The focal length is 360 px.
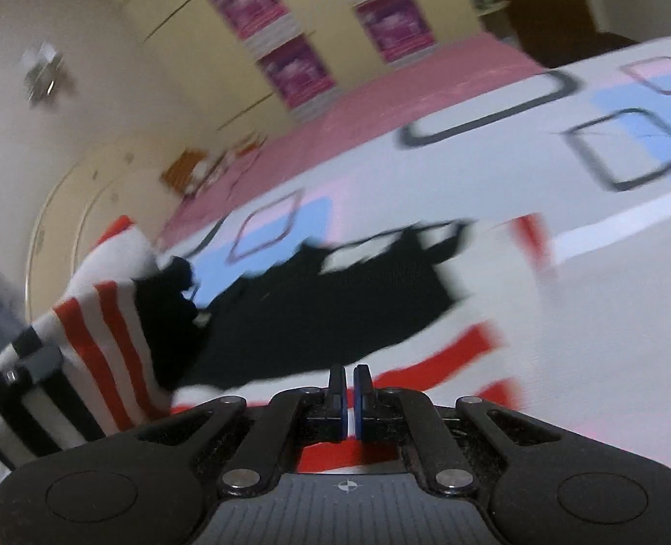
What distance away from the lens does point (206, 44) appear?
81.05 inches

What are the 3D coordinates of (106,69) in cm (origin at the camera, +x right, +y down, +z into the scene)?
(-143.6, -127.5, 165.4)

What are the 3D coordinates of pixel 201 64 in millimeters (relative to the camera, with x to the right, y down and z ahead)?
(-966, -1493, 2159)

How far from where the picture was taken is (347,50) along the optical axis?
2.091 m

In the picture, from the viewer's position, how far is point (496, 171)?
29.1cm

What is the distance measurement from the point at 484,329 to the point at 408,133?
1.087ft

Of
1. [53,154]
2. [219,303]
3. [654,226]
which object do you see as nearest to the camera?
[654,226]

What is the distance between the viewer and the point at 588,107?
27.8 cm

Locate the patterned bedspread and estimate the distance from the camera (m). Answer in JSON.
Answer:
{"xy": [640, 290], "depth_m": 0.148}

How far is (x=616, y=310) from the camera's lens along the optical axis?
15.1 cm

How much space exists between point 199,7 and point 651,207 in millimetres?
2714

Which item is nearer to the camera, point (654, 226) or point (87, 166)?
point (654, 226)

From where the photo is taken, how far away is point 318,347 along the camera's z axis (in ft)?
0.808

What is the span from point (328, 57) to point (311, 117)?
18.40 inches

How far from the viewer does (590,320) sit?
0.521 feet

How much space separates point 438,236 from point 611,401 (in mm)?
173

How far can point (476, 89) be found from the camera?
1.016 meters
